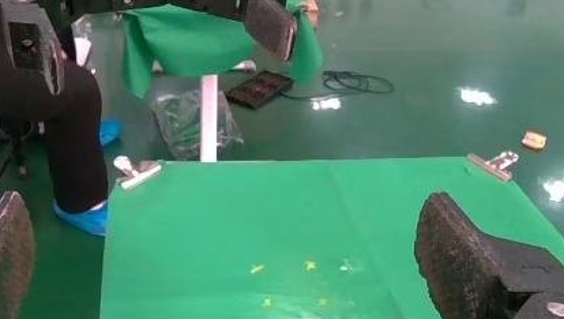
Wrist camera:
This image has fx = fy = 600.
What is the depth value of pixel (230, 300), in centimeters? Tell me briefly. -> Around 70.0 centimeters.
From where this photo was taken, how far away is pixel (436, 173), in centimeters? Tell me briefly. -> 97.9 centimeters or so.
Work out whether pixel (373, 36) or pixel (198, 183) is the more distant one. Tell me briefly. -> Pixel (373, 36).
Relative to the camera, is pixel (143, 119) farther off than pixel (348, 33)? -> nope
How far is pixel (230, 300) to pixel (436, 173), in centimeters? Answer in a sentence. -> I get 43.3 centimeters.
